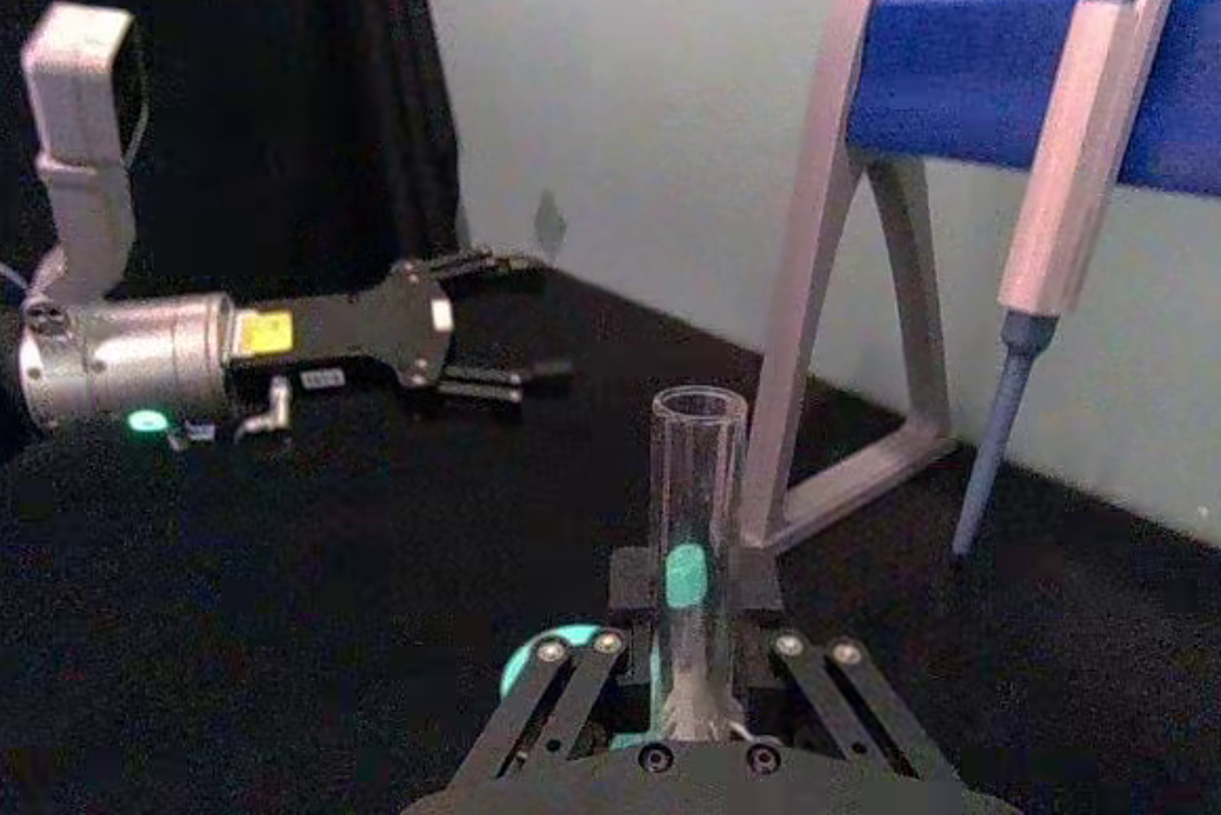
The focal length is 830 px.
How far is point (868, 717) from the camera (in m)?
0.123
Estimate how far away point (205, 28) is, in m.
0.819
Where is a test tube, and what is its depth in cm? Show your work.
Location: (697, 436)
Opposite edges: (653, 561), (733, 564)
Apparent size = sqrt((733 - 653)**2 + (564 - 561)**2) = 80 px
Physical size ~ 1.4 cm
Distance from the camera = focal length * physical size / apparent size = 830 * 1.4 / 80 = 14.5 cm
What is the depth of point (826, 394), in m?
0.575
